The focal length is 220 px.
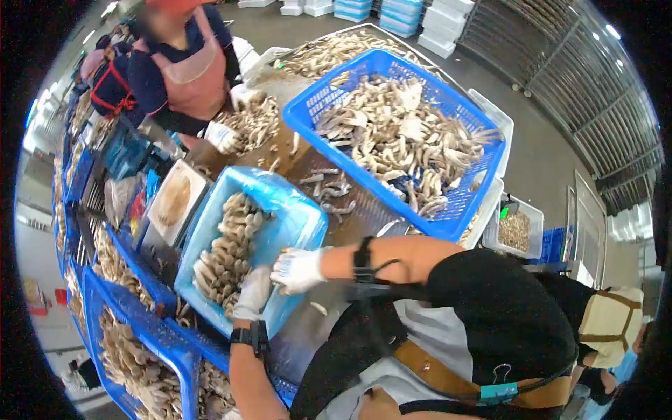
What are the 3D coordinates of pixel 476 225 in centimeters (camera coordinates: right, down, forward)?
(72.8, 4.5, 101.4)

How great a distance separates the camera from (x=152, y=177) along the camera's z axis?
1162 mm

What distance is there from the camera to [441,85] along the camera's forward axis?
23.46 inches

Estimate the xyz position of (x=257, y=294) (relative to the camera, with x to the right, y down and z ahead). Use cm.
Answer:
(-19.5, 17.7, 43.9)

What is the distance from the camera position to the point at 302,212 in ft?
1.63

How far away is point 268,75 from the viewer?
2.706 ft

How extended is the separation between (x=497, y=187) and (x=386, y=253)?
3.451 feet

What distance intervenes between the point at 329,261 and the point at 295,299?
206 millimetres

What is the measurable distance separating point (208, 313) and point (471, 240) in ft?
3.76

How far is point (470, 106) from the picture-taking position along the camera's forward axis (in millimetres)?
573

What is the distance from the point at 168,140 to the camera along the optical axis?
1310 mm

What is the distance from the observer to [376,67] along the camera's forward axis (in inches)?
27.71

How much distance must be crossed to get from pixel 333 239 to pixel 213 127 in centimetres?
56.6

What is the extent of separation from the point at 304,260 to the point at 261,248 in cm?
27.3

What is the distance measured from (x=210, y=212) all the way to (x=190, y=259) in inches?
5.93

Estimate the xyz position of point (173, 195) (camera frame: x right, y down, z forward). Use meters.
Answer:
(-0.554, -0.070, 0.541)

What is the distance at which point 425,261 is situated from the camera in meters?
0.30

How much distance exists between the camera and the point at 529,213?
1.38m
